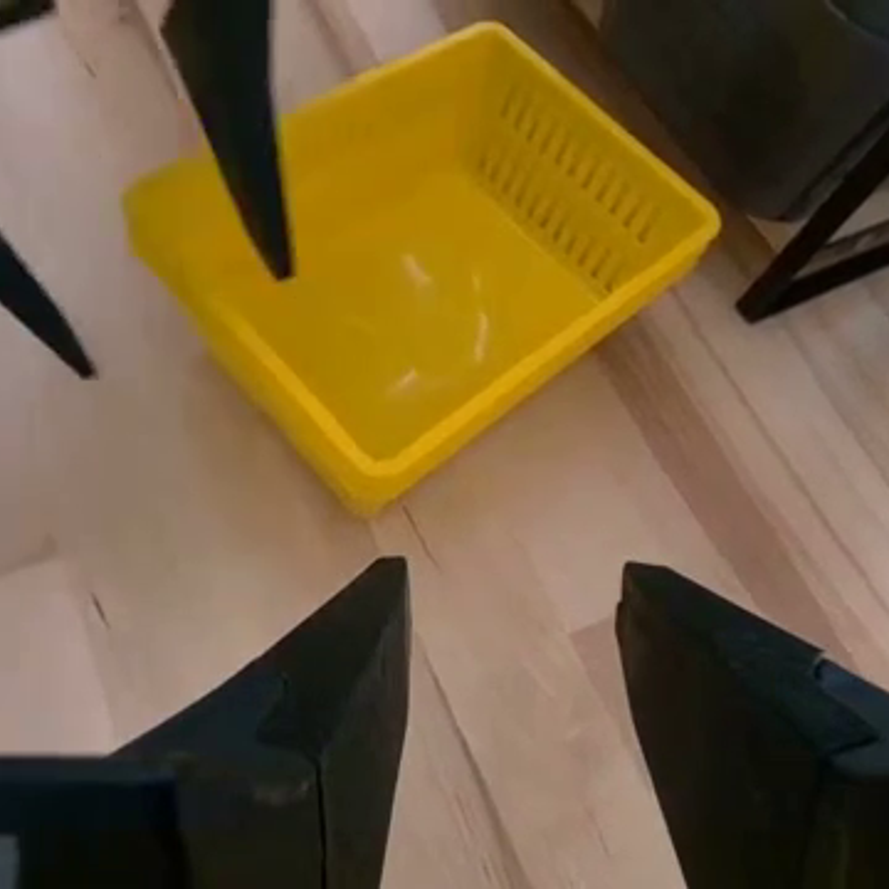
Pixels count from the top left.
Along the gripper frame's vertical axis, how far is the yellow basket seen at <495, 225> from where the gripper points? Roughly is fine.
up: 1 inch

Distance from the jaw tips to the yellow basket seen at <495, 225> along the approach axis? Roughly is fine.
10 inches

